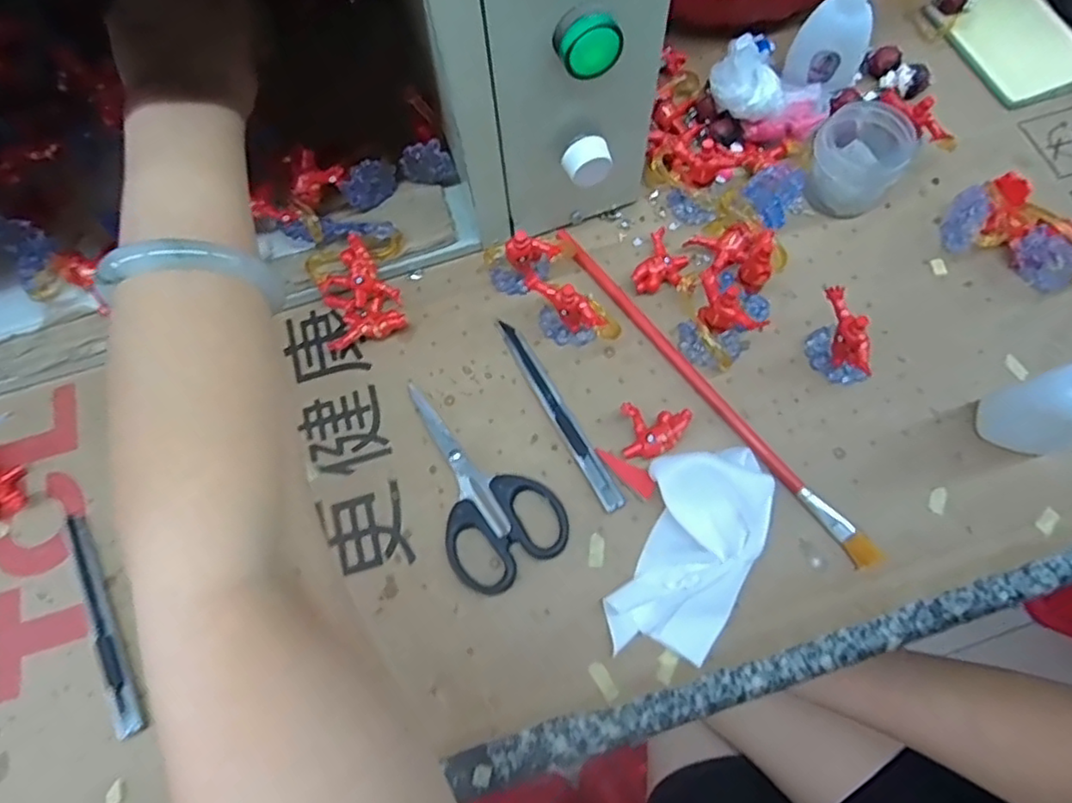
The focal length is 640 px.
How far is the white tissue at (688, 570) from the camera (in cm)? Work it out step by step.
Edges: (745, 447), (676, 653)
Physical span across the line of sight ≈ 11.1 cm
Apparent span = √((745 − 676)² + (653 − 447)²) = 217 px
Depth = focal length × physical span / apparent span = 640 × 11.1 / 217 = 32.7 cm
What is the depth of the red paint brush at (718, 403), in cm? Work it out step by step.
Edges: (558, 242), (874, 565)
Physical span across the line of sight ≈ 26.2 cm
Apparent span = √((874 − 558)² + (565 − 242)²) = 452 px
Depth = focal length × physical span / apparent span = 640 × 26.2 / 452 = 37.1 cm
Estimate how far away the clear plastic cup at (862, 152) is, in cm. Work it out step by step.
Edges: (857, 101), (857, 216)
Physical span across the line of sight ≈ 7.2 cm
Apparent span = 216 − 101 = 115 px
Depth = focal length × physical span / apparent span = 640 × 7.2 / 115 = 40.1 cm
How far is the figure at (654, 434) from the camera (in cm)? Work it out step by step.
Edges: (620, 412), (691, 412)
Physical span across the line of sight ≈ 4.0 cm
Apparent span = 691 − 620 = 71 px
Depth = focal length × physical span / apparent span = 640 × 4.0 / 71 = 36.1 cm
